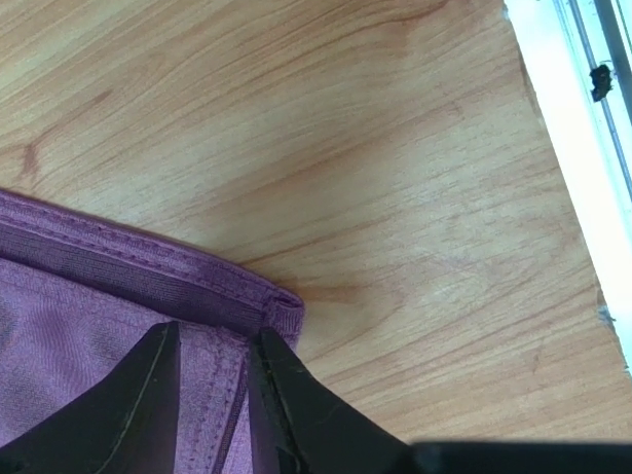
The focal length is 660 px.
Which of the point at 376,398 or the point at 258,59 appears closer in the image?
the point at 258,59

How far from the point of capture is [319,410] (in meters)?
0.094

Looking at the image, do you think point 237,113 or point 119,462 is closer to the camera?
point 119,462

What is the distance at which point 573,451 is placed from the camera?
36 mm

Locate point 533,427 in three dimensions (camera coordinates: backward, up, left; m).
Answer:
(-0.164, -0.045, -0.051)

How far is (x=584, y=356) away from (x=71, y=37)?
13.1 cm

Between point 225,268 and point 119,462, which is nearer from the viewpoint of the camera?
point 119,462

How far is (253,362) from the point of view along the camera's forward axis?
127 millimetres

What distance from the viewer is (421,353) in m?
0.158

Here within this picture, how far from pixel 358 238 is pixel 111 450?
0.275 ft

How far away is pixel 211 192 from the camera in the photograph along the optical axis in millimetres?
145

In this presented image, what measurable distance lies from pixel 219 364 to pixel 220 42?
0.074 metres

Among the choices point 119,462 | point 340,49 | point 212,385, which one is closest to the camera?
point 119,462

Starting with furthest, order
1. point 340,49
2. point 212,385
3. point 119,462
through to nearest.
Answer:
point 212,385 → point 340,49 → point 119,462

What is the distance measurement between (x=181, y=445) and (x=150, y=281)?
46 mm

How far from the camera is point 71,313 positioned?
154 mm

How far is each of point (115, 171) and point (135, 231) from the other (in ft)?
0.048

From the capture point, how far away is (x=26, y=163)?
144 mm

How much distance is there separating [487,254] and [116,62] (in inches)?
3.49

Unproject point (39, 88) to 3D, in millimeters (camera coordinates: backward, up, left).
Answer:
(-137, 32, 60)

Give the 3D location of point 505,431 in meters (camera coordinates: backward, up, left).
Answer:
(-0.165, -0.046, -0.044)

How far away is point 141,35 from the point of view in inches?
5.25

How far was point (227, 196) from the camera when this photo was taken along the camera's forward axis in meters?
0.145
